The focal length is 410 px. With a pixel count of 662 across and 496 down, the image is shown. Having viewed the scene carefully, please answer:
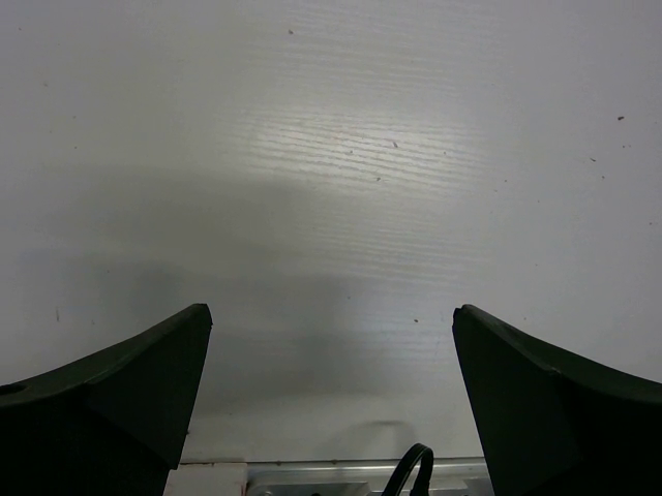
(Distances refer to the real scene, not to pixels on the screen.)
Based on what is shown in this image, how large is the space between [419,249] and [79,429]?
184mm

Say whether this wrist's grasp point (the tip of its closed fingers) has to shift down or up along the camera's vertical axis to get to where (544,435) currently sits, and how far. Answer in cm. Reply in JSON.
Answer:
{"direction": "down", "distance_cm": 1.8}

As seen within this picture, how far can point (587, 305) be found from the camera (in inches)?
9.83

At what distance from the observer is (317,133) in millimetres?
210

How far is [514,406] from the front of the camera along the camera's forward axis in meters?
0.101

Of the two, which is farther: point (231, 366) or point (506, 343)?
point (231, 366)

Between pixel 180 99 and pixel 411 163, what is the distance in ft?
0.399

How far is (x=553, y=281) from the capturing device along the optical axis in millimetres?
244

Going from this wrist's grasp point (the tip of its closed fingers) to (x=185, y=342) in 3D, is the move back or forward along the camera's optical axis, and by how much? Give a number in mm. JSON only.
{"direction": "back", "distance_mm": 26}

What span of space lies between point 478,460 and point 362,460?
0.076 meters

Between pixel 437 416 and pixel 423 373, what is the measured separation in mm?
31

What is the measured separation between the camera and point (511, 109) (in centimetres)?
22.2

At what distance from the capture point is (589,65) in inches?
8.85

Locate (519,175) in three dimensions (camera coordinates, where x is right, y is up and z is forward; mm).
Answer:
(103, 44, 229)

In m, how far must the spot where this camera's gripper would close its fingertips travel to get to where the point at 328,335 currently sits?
0.084

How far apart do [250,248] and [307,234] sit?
3.1 centimetres

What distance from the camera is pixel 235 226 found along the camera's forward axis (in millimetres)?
212

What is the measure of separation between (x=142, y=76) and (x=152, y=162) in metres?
0.041

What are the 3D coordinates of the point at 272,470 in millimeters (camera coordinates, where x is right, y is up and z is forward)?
(-38, -127, 235)

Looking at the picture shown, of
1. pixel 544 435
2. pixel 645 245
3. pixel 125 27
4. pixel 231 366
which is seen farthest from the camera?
pixel 645 245

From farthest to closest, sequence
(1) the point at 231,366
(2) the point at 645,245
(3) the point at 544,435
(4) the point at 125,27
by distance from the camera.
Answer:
(2) the point at 645,245, (1) the point at 231,366, (4) the point at 125,27, (3) the point at 544,435

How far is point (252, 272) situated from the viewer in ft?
0.711

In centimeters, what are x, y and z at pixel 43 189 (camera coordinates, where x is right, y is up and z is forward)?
(-14.3, 3.1, 19.6)

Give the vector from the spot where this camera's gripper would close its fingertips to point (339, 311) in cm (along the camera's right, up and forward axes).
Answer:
(0.3, -1.1, 7.8)

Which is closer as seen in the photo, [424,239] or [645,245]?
[424,239]

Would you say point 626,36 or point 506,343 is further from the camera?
point 626,36

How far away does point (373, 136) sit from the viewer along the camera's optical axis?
0.214 metres
